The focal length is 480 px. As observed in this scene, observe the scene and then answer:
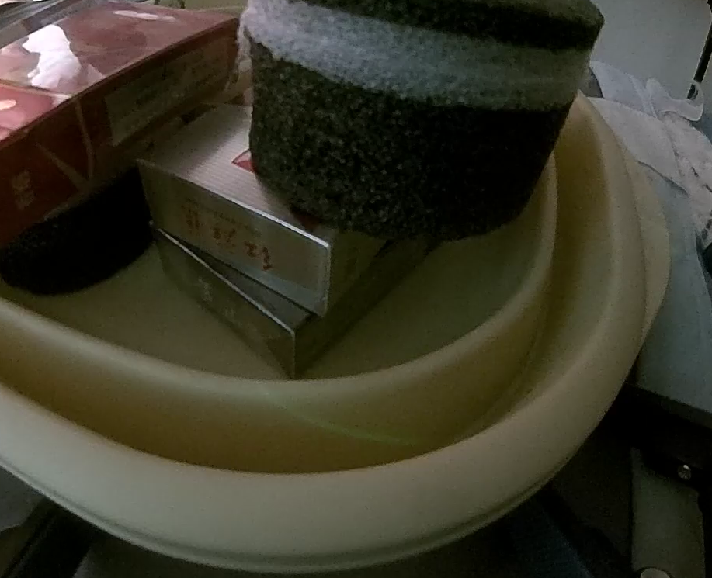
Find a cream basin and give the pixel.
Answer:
[272,498]

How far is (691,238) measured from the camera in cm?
22.5

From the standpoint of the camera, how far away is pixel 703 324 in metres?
0.19

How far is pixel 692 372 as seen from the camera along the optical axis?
0.554 ft

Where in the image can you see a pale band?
(412, 87)

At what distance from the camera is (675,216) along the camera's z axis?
0.23 m
